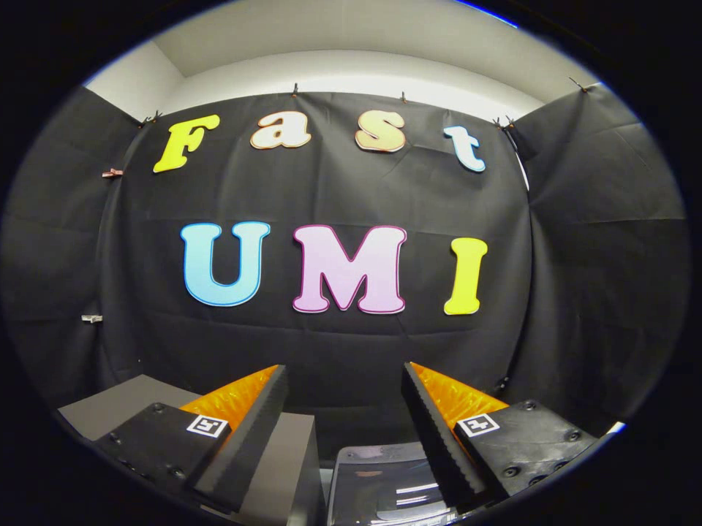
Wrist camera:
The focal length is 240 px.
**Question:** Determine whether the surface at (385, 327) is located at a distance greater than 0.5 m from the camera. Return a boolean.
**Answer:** true

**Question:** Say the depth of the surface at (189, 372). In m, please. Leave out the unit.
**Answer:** 0.68

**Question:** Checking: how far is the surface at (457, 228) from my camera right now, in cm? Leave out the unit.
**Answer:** 80

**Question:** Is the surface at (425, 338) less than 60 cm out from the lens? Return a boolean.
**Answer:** false

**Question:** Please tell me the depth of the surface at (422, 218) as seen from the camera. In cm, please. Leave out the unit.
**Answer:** 79

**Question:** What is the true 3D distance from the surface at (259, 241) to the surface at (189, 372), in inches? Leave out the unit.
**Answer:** 26

